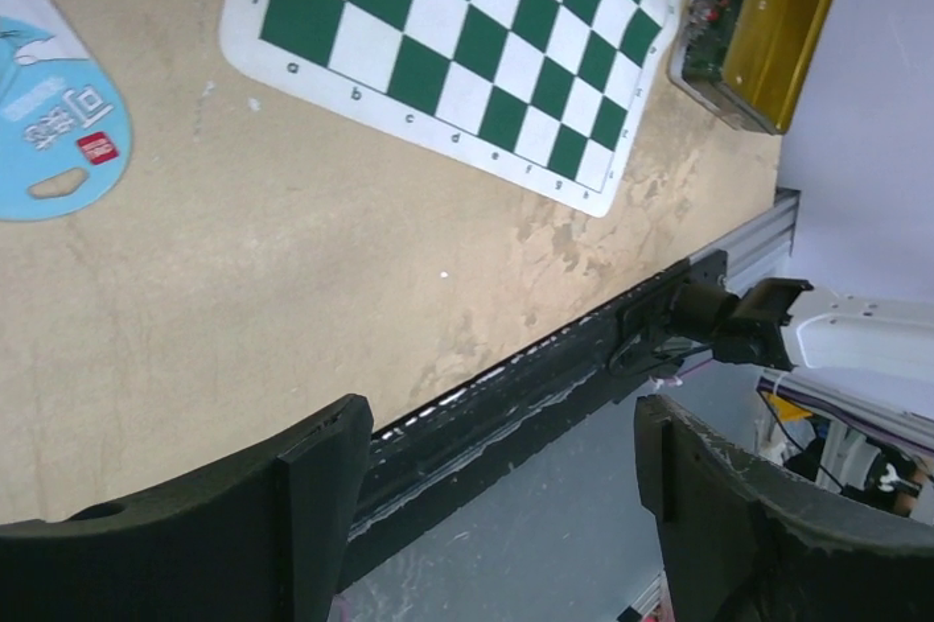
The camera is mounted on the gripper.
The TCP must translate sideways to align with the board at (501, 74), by 0.7 inches left.
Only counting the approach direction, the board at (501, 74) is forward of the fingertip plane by 11.9 inches.
